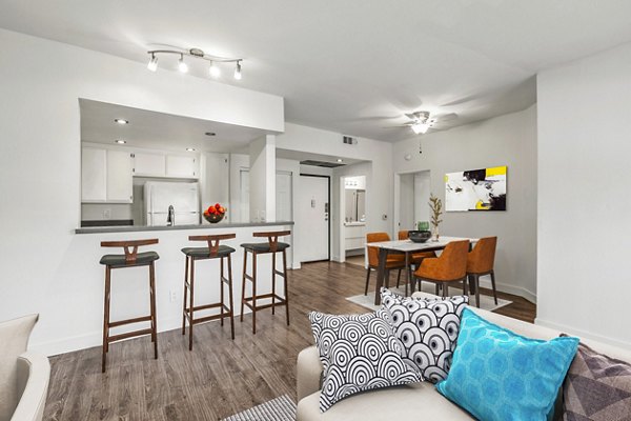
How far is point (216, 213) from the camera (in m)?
3.45
